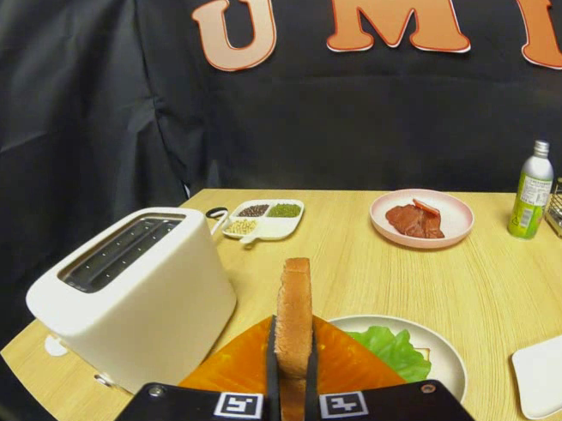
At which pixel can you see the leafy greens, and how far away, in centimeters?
(396, 350), 22.1 centimeters

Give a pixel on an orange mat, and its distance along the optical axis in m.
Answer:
(238,369), 0.090 m

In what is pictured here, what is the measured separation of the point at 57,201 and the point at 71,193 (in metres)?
0.062

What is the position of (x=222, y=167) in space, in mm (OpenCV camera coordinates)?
(-210, -175, 983)

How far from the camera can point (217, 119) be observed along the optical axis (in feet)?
2.910

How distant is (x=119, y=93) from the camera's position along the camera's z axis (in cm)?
79.6

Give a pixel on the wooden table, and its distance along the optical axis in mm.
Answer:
(509,287), 288 mm

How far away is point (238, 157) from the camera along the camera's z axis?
0.924m

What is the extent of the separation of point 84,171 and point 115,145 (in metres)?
0.158

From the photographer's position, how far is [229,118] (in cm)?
86.1

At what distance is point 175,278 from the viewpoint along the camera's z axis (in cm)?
23.3

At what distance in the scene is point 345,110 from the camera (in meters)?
0.689

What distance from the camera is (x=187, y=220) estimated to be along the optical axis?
0.269 meters

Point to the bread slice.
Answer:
(295, 309)

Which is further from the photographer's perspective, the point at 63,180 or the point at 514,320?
the point at 63,180

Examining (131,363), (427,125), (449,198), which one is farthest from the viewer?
(427,125)

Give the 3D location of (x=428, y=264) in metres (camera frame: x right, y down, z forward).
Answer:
(0.225, 0.096, 0.382)

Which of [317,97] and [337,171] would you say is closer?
[317,97]

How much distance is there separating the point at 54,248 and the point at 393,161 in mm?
1049

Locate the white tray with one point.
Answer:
[555,373]

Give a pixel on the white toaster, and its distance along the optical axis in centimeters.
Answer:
(135, 293), 18.5 centimeters

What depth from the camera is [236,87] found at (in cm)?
79.0

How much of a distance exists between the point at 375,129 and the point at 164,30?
856mm
